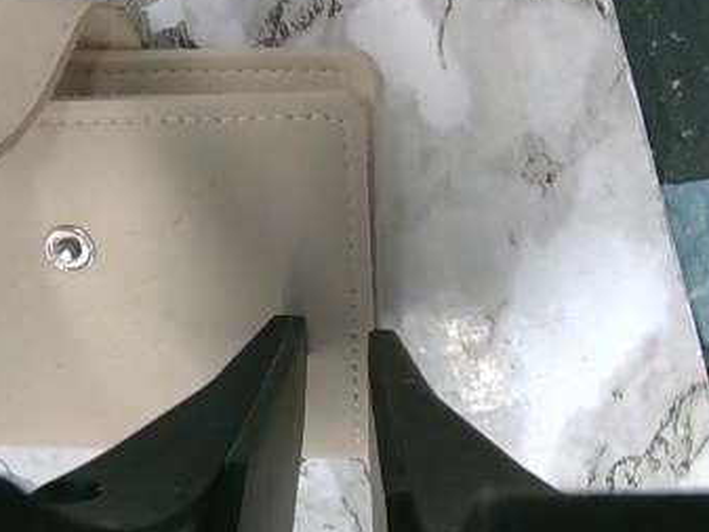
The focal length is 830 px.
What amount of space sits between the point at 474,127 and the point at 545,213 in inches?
0.82

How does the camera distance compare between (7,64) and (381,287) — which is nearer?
(7,64)

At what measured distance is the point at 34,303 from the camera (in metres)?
0.151

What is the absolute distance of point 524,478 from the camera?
8.2cm

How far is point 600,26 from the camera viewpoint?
13.6cm

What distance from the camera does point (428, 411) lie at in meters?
0.101

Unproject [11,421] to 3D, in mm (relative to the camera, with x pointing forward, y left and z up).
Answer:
(163, 67, -31)

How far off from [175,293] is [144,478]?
0.071 m

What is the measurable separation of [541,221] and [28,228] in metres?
0.092

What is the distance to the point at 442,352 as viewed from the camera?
6.46 inches

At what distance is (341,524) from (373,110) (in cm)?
9.4

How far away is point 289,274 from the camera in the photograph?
0.477 ft

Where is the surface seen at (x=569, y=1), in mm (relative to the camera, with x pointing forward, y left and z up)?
(135, -36, 44)

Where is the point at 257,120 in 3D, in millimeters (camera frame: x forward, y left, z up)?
(134, 16, 24)

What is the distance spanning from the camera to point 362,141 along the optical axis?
0.446 ft

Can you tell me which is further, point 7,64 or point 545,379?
point 545,379

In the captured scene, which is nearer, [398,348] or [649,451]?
[398,348]

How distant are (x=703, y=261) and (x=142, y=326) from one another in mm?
111

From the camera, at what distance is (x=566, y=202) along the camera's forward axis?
14.9 cm

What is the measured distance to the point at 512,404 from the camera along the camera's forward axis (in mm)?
167

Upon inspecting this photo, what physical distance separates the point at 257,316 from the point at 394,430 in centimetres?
6.0
